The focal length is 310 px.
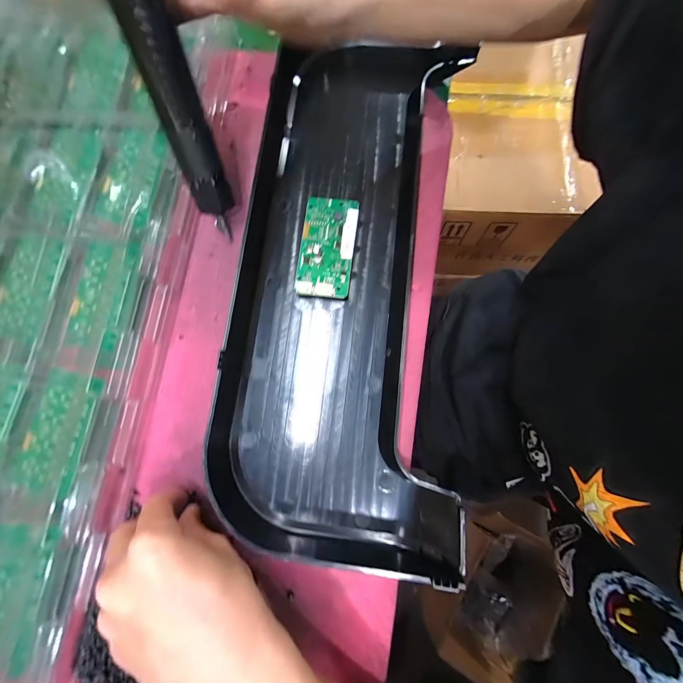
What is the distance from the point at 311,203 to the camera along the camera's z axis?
0.954 ft

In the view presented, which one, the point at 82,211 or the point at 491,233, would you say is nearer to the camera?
the point at 82,211

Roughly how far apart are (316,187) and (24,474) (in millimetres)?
343

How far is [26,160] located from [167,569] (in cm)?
38.7

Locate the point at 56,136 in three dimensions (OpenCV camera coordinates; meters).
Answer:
(-0.273, -0.196, 0.296)

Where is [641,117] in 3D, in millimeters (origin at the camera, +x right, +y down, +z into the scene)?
(229, -171, 236)

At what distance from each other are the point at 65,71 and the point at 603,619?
26.20 inches

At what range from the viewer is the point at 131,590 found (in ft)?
0.531

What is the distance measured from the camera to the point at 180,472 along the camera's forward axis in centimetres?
25.8

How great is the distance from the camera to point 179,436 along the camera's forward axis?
0.266m

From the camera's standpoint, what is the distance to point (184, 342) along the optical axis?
0.280m

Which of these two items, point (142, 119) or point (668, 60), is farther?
point (142, 119)

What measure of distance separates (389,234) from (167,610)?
303mm

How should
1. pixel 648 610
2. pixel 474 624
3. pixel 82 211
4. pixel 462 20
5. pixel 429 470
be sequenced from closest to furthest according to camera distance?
pixel 648 610
pixel 462 20
pixel 82 211
pixel 429 470
pixel 474 624

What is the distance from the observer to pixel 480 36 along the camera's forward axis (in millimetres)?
247

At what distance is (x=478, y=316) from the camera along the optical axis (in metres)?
0.427

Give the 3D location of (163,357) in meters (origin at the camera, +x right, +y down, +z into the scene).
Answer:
(-0.159, 0.014, 0.275)

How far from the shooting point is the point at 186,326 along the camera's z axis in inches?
11.10

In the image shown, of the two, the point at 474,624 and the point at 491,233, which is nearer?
the point at 491,233

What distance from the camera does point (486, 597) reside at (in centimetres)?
79.9

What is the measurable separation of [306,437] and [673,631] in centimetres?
25.5

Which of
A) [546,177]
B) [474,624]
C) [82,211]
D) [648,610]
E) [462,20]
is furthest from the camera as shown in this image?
[474,624]

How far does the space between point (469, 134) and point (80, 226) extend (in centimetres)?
63.5
